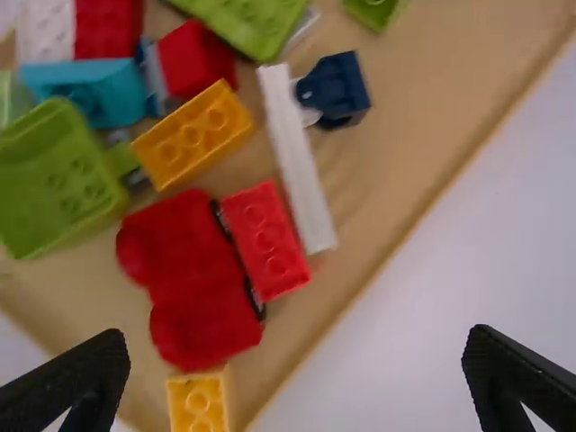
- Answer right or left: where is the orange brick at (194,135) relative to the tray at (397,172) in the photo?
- left
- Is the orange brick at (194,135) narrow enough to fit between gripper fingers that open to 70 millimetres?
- yes
